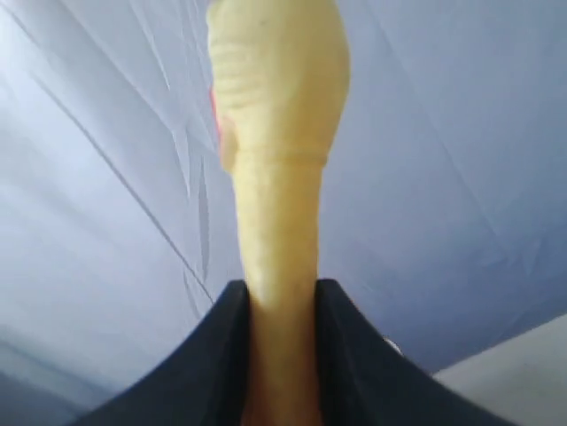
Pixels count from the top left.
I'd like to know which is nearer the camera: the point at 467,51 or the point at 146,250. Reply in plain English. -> The point at 467,51 is the nearer one.
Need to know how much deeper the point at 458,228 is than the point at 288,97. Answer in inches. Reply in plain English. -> Close to 18.9 in.
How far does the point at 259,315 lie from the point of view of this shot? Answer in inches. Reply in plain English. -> Approximately 4.2 in.
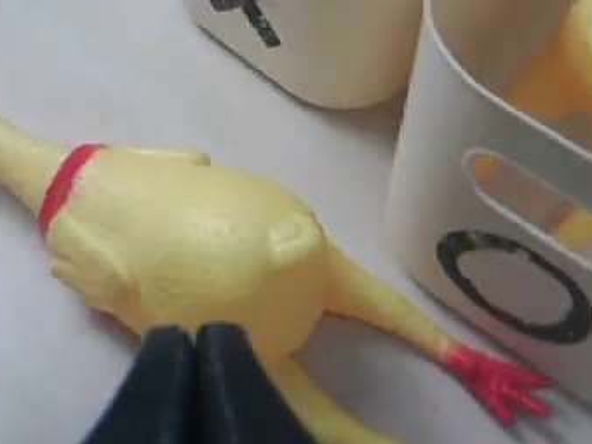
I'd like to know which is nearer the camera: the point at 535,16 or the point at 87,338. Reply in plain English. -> The point at 87,338 is the nearer one.
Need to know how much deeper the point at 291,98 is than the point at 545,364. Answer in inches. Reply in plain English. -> Close to 3.6 in.
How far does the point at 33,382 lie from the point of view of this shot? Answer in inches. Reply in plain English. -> Approximately 14.8 in.
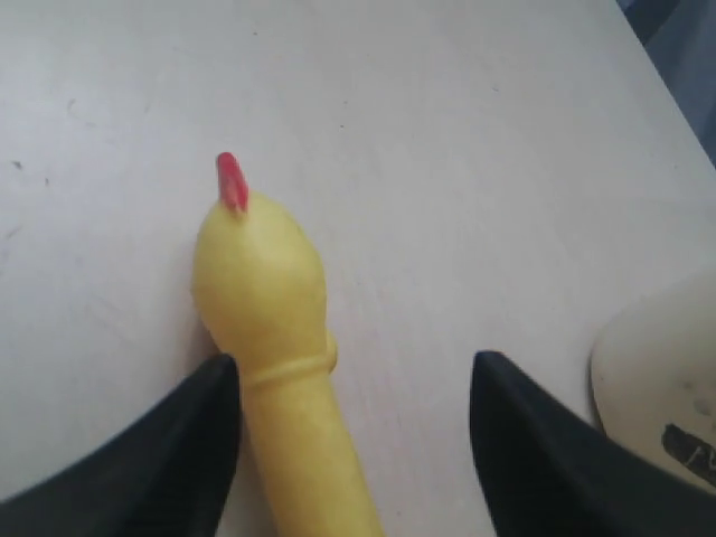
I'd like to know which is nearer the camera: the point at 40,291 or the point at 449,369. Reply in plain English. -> The point at 40,291 is the nearer one.
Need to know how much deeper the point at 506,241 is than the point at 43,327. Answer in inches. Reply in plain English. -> Close to 4.5 in.
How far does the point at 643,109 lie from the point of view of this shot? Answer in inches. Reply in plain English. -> Approximately 16.3 in.
